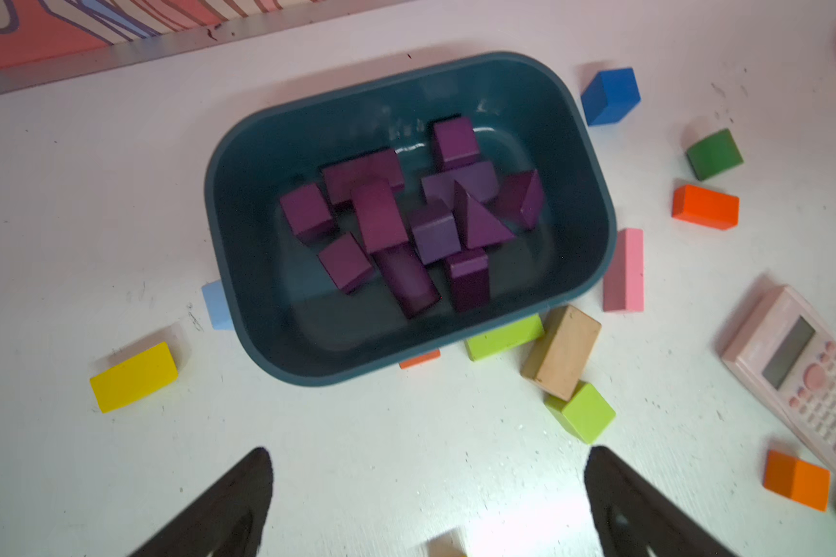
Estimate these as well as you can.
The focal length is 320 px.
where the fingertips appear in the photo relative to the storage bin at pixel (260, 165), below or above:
below
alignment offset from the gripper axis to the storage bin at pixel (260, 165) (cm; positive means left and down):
+12, -5
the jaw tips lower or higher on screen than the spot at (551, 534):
higher
